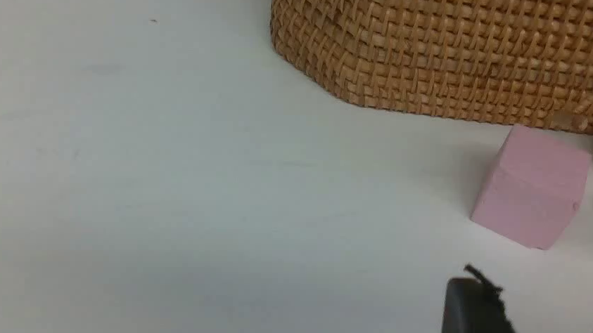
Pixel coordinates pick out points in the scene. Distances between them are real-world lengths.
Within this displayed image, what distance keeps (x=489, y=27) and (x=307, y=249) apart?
132 millimetres

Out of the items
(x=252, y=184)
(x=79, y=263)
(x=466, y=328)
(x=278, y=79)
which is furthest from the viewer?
(x=278, y=79)

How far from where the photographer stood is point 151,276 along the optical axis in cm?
22.4

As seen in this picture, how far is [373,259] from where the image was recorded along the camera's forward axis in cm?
24.6

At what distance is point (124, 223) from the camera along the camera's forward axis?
238 mm

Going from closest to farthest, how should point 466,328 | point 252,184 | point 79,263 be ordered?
point 466,328, point 79,263, point 252,184

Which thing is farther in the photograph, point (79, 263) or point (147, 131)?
point (147, 131)

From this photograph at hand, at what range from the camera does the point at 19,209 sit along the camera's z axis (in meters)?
0.236

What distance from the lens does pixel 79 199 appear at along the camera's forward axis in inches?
9.56

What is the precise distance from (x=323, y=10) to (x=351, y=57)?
1.02 inches

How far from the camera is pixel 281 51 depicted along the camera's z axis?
1.106ft

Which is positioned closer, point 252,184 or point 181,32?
point 252,184

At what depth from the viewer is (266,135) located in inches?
11.30

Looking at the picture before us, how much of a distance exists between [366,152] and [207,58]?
96 millimetres

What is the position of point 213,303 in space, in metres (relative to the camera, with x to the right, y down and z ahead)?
(-0.029, 0.047, 0.220)

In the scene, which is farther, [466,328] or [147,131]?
[147,131]

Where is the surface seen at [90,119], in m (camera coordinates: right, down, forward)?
(-0.089, -0.021, 0.276)

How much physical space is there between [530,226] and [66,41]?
231mm

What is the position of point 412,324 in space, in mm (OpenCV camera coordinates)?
(41, 56, 227)

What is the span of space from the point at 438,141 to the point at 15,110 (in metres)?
0.191

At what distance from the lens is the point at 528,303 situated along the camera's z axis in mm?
243

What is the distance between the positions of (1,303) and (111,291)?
0.111 feet

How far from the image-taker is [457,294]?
107 millimetres
